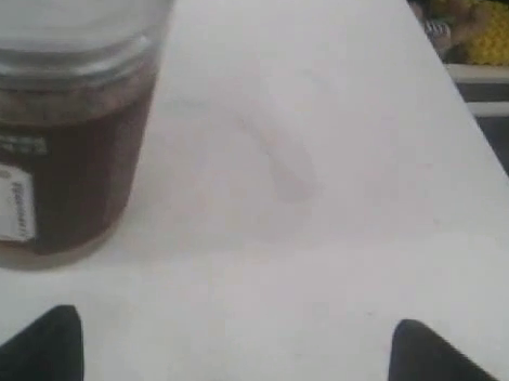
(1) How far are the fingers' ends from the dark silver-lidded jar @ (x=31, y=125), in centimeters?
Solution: About 7.6 cm.
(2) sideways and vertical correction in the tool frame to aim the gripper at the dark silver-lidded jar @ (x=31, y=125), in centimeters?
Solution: 5.2 cm to the left, 4.5 cm up.
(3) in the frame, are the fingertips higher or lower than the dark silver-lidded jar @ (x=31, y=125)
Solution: Lower.
